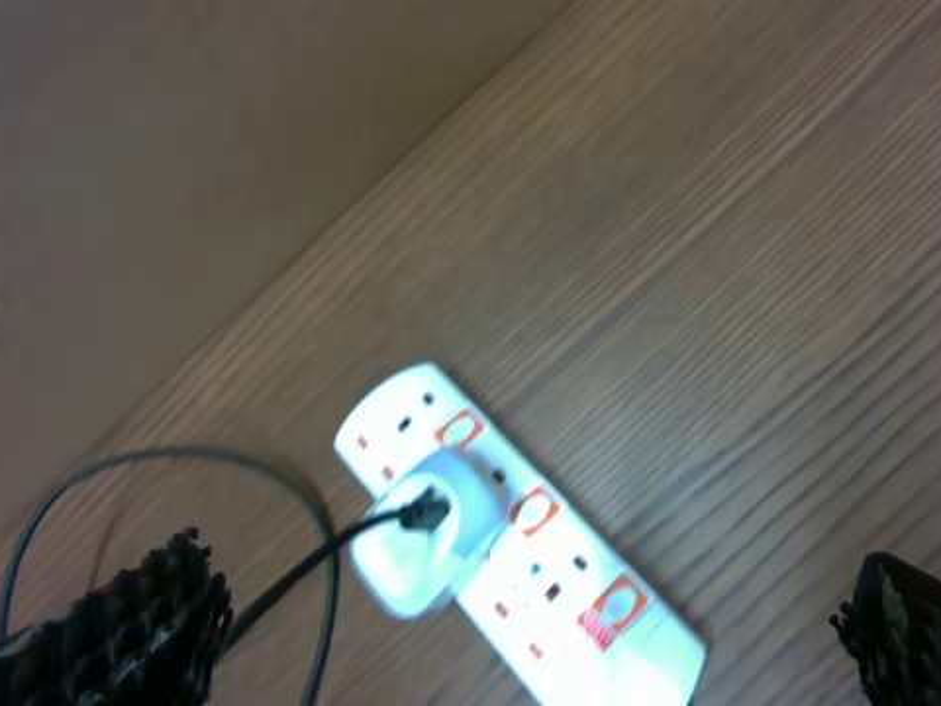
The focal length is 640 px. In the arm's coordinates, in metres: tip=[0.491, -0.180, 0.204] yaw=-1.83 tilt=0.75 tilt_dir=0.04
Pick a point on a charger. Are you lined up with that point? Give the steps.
Charger: pixel (416, 565)
Spot straight below the gripper: (672, 550)
Offset right in the image: about -0.102 m
Offset up in the image: about -0.006 m
Image right, in the arm's axes = (cos(yaw), sin(yaw)) = (cos(-1.83), sin(-1.83)) = (-0.256, -0.967)
Image up, in the arm's axes = (-sin(yaw), cos(yaw)) = (0.967, -0.256)
Move = offset right * image right + offset up * image up = -0.102 * (-0.256, -0.967) + (-0.006) * (0.967, -0.256) = (0.020, 0.100) m
Goal = tip + move = (0.491, -0.180) + (0.020, 0.100) = (0.511, -0.080) m
Distance to move = sqrt(0.020^2 + 0.100^2) = 0.102 m
Lined up (within 0.02 m)? 0.102 >= 0.02, so no
